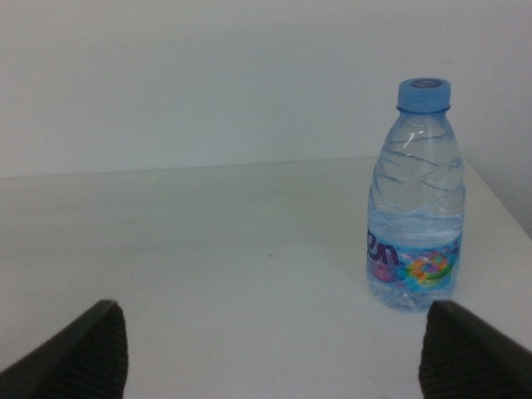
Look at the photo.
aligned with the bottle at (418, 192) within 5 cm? No.
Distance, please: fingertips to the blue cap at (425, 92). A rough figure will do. Roughly 24 cm.
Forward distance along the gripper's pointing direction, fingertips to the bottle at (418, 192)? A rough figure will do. That'd be 22 cm.
